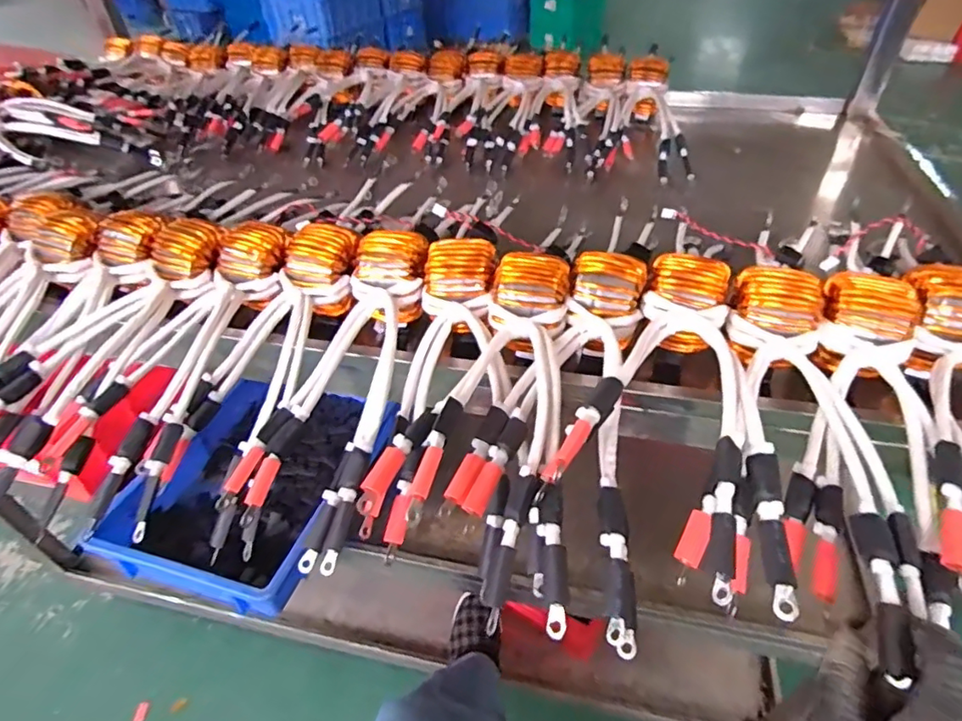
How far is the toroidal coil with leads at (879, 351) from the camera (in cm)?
38.4
